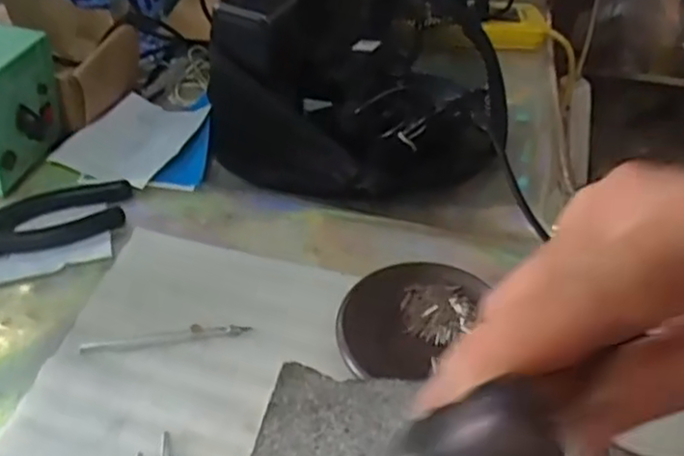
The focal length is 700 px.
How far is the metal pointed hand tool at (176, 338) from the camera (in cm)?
44.9
